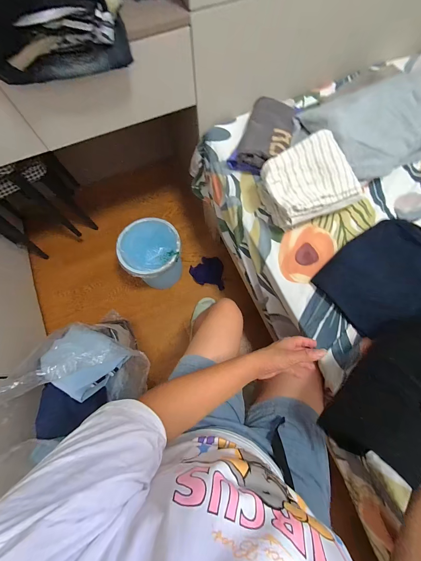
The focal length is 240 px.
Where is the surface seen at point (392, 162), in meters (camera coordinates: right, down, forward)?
(0.484, -0.312, 0.636)

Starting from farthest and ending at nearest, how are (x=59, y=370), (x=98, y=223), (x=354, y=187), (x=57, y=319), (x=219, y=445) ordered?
(x=98, y=223) > (x=57, y=319) > (x=59, y=370) > (x=354, y=187) > (x=219, y=445)

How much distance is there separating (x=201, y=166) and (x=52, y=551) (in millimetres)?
916

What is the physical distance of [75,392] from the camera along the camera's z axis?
0.681 m

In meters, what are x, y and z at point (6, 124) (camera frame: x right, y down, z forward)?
(-0.490, -0.374, 0.574)

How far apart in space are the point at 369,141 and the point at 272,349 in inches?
24.16

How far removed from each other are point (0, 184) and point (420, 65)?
1.462 meters

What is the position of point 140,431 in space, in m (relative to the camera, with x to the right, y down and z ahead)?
(-0.085, 0.183, 0.291)

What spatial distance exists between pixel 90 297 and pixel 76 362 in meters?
0.500

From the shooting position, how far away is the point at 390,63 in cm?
78.2

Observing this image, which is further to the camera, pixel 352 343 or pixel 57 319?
pixel 57 319

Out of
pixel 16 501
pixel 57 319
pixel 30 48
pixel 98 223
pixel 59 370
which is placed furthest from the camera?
pixel 98 223

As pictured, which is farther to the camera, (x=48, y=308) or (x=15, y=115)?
(x=48, y=308)

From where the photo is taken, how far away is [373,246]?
0.575 m

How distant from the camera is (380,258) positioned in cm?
56.3

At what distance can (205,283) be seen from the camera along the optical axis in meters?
1.126

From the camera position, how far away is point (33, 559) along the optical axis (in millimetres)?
144

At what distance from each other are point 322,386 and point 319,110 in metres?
0.719

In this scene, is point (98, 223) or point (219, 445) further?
point (98, 223)

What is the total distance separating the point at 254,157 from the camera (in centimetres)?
64.3

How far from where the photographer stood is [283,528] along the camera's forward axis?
23.3cm

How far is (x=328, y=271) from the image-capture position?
0.637 m

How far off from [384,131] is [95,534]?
0.922m
